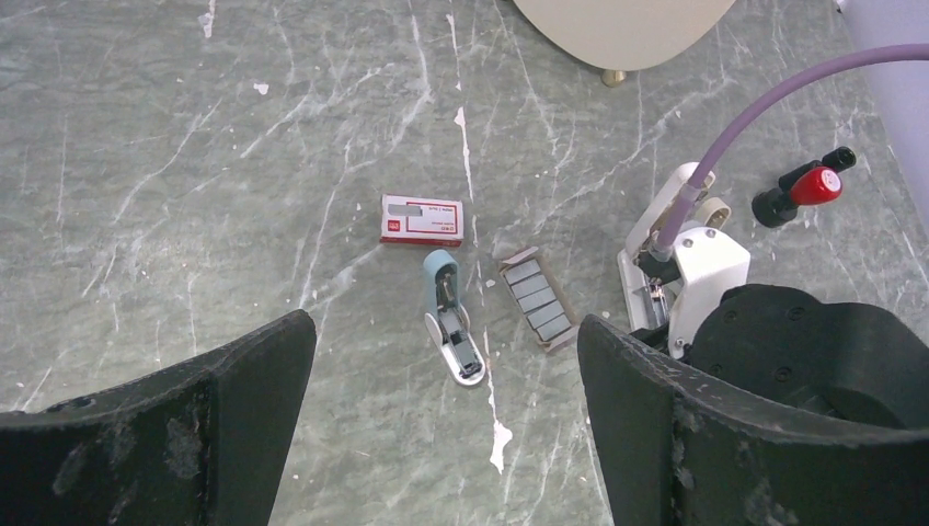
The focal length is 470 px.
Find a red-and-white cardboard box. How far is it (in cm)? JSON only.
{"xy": [421, 221], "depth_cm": 39.3}
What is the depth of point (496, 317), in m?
0.40
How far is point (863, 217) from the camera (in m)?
0.57
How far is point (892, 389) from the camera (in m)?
0.16
